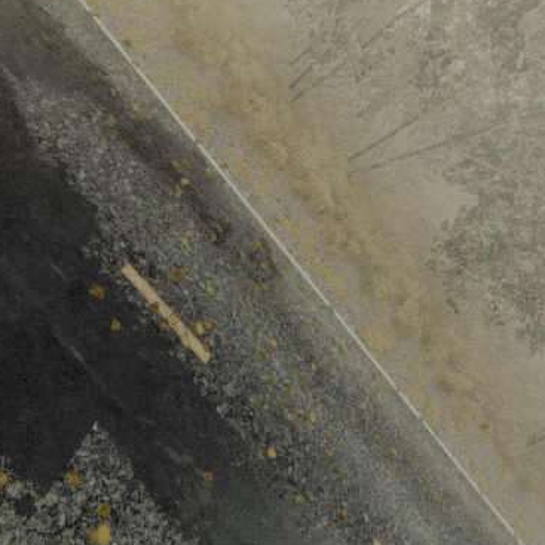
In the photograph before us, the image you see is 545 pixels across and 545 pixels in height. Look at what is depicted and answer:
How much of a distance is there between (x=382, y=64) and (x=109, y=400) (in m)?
11.1

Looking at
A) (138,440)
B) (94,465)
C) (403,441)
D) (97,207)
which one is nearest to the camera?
(94,465)

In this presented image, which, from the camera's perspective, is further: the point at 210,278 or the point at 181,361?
the point at 210,278

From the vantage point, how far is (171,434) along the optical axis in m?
4.82

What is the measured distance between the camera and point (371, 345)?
1027cm

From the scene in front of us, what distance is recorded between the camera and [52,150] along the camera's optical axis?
5.10 meters

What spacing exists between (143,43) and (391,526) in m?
8.99

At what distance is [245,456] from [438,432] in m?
6.95

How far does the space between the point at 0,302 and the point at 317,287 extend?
21.5 ft

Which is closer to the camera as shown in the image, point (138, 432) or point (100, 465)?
point (100, 465)

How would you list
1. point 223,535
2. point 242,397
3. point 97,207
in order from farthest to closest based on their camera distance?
point 242,397 > point 97,207 > point 223,535

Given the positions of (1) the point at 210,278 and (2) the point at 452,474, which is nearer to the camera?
(1) the point at 210,278

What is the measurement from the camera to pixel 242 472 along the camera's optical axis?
5.41 metres

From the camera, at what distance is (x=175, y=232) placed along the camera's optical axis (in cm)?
633

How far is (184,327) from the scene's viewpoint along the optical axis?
564 cm

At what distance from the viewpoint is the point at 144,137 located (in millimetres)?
6781

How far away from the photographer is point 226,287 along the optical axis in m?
6.72

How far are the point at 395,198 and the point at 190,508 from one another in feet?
47.7

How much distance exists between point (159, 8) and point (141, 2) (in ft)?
2.81

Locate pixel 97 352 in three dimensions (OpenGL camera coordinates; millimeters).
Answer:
(-1723, -776, -4485)

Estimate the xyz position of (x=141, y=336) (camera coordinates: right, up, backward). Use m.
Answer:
(-1.43, -0.68, -5.03)

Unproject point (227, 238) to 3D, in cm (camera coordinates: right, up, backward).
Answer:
(-74, 55, -740)

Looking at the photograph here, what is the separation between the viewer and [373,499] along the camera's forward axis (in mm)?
7343
